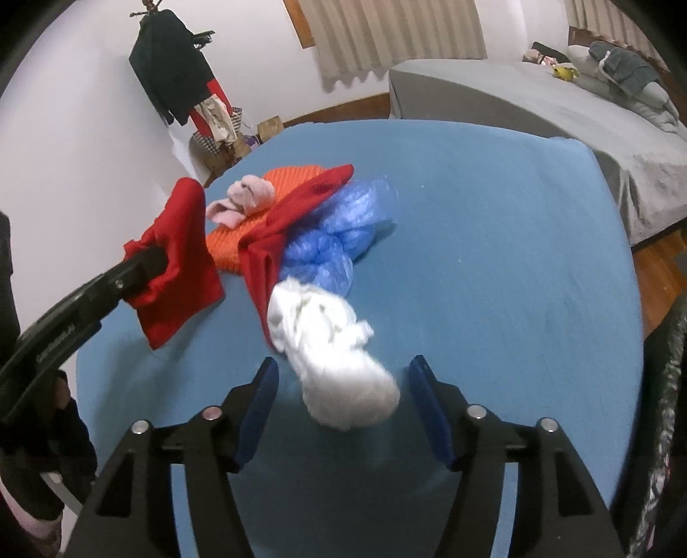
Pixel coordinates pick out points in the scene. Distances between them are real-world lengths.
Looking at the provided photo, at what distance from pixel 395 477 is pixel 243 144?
2263 millimetres

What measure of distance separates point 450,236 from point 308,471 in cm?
17.3

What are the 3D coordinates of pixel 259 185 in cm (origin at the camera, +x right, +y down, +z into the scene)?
(-7.5, -9.6, 21.5)

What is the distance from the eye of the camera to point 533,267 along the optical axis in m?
0.140

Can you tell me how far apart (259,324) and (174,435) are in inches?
4.57

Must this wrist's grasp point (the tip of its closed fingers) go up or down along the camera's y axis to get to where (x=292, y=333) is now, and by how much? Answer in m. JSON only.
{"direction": "up", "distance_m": 0.019}

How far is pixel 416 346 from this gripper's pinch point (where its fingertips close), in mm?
39

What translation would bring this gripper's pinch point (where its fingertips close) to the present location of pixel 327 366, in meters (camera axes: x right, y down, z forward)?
(-0.007, -0.008, -0.031)

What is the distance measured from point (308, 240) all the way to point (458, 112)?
45.46 inches

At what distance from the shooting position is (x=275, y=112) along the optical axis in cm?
190.5

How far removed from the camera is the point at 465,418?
0.227 ft

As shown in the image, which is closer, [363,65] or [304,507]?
[304,507]

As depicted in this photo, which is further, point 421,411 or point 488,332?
point 488,332

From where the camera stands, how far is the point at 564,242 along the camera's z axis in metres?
0.142

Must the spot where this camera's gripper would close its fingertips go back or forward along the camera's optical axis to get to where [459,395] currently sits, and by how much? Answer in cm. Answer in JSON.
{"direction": "back", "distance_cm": 4.8}

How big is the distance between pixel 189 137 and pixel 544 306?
204.0 cm

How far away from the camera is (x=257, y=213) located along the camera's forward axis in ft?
0.780

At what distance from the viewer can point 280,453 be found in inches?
4.67

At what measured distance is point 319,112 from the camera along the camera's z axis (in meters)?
1.951

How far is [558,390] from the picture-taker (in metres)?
0.094

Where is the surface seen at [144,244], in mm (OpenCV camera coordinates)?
(-126, -30, 129)

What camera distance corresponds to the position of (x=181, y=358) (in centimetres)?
17.7

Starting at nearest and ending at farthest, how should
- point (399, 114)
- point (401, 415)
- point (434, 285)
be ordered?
point (401, 415) → point (434, 285) → point (399, 114)

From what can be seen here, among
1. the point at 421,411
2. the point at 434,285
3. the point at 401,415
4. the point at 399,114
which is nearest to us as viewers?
the point at 421,411

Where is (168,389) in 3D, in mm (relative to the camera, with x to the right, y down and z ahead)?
(-137, 75, 162)

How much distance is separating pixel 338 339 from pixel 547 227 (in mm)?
178

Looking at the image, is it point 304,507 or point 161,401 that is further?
point 161,401
